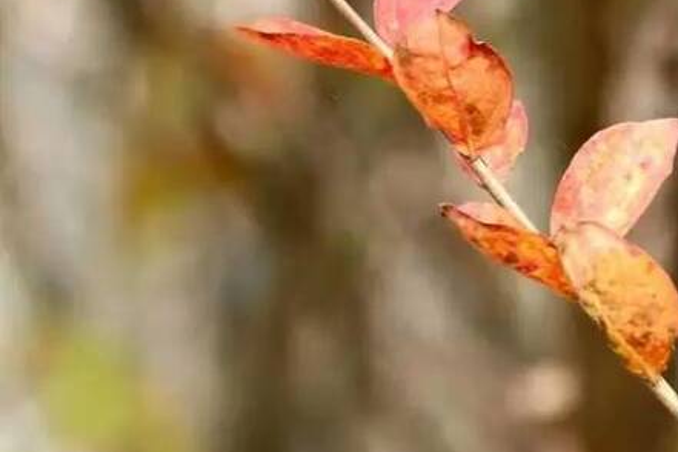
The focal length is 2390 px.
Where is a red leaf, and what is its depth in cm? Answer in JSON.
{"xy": [319, 46], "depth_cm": 46.1}
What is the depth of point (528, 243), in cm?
45.2
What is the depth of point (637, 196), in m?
0.478
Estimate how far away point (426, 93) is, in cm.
46.6
